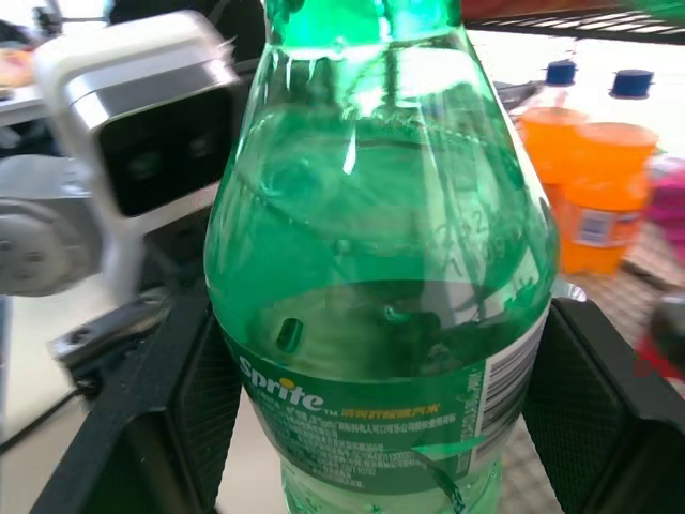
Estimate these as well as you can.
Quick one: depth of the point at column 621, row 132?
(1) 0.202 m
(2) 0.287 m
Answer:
(2)
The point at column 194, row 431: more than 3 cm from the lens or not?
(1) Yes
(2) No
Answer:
(1)
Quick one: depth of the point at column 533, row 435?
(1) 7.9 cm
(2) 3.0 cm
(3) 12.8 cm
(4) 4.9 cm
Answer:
(1)
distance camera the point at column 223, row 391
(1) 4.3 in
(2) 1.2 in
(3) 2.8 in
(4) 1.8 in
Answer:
(3)
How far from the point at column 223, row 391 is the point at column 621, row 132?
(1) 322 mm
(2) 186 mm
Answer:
(1)
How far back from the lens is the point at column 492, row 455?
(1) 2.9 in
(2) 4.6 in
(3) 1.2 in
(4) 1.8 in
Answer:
(1)
